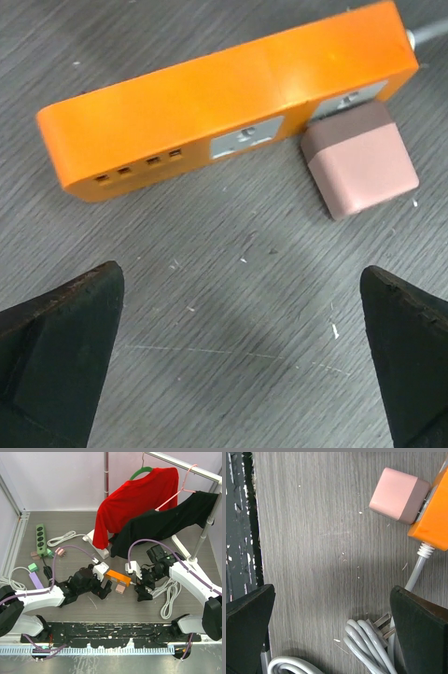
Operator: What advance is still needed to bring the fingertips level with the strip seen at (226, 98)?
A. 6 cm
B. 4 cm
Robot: A. 6 cm
